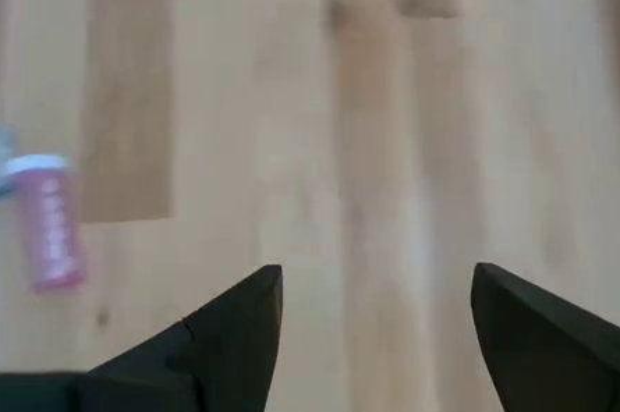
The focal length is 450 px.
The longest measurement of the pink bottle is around 2.7 inches.
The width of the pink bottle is 1.0 inches.
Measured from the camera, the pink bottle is 8.8 inches away.
